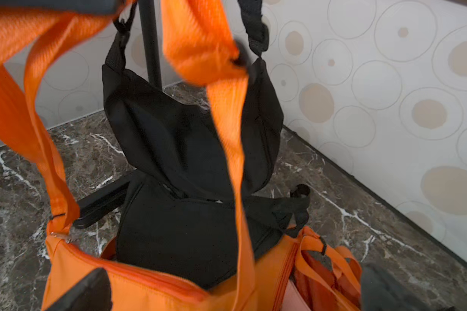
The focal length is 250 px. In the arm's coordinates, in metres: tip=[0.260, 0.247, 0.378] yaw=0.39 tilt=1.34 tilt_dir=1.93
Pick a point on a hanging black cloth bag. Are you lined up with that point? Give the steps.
Hanging black cloth bag: at (180, 144)
Where the gripper would land if it went straight down: below the image
Offset right in the image: about -0.061 m
Offset up in the image: about 0.217 m
Image right, in the arm's axes = (cos(yaw), sin(yaw)) = (cos(0.39), sin(0.39)) = (0.925, 0.380)
Image up, in the arm's axes = (-sin(yaw), cos(yaw)) = (-0.380, 0.925)
Move = offset right * image right + offset up * image up = -0.061 * (0.925, 0.380) + 0.217 * (-0.380, 0.925) = (-0.139, 0.178) m
New position = tip + move = (0.260, 0.247) + (-0.139, 0.178) = (0.121, 0.425) m
Distance to move = sqrt((-0.139)^2 + 0.178^2) = 0.226 m
Lined up (within 0.02 m)? 0.226 >= 0.02, so no
